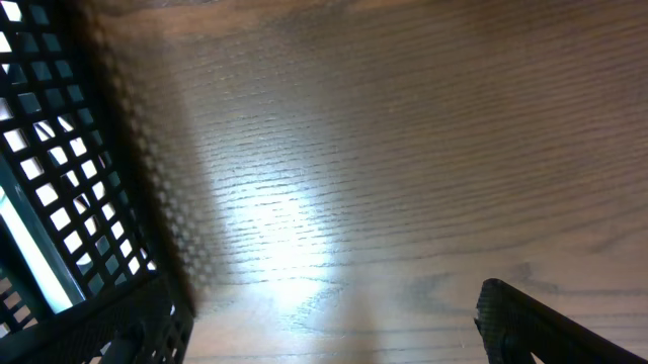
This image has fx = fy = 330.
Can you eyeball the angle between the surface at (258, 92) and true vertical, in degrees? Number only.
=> 90
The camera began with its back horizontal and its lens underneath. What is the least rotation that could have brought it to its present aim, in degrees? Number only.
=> 23
